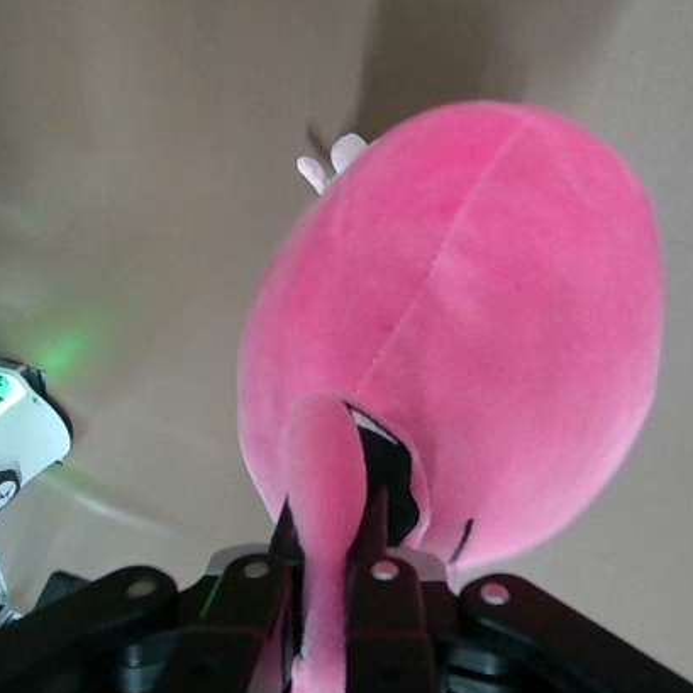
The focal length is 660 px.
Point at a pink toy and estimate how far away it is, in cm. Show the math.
Location: (465, 295)
Edges: (298, 222), (543, 539)
Apparent size = √((543 − 298)² + (539 − 222)²) = 401 px
Actual size ≈ 13.2 cm
Distance from the camera = focal length × actual size / apparent size = 660 × 13.2 / 401 = 21.7 cm
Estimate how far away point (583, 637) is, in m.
0.100
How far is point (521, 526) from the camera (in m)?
0.198
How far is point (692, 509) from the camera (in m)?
0.620
